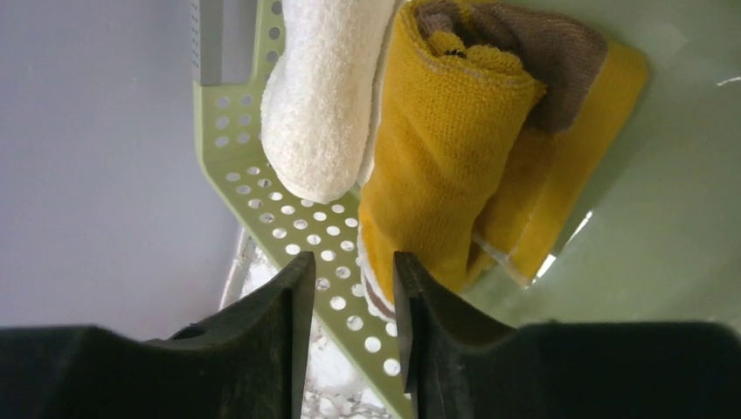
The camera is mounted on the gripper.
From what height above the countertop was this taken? 6.9 inches
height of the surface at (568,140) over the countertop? 0.9 inches
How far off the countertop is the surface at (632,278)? 0.0 inches
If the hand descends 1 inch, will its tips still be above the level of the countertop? yes
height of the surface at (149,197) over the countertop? 3.8 inches
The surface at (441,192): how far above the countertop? 2.6 inches
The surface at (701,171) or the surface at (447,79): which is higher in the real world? the surface at (447,79)
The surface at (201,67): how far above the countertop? 2.9 inches
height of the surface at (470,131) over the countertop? 2.6 inches
